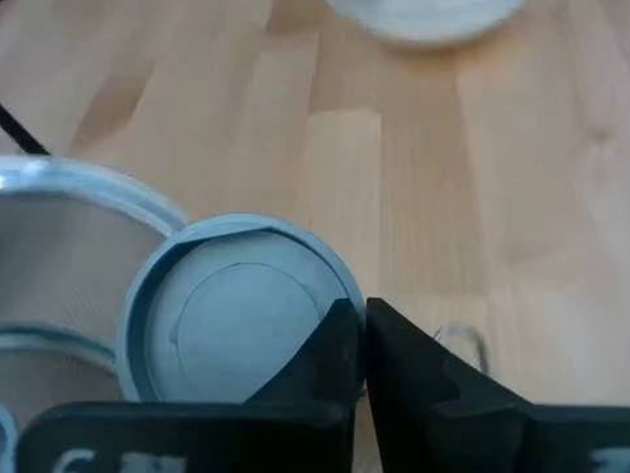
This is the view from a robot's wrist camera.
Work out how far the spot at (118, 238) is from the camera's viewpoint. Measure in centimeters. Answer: Its depth is about 16.6 cm.
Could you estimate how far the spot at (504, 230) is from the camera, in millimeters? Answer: Its depth is about 198 mm.
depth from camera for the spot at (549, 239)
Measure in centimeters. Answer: Somewhere near 19.0 cm.
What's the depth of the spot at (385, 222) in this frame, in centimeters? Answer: Roughly 21.6 cm from the viewpoint.
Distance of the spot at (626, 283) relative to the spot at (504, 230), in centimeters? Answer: Straight line: 5.2 cm.
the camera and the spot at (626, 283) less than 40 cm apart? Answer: yes
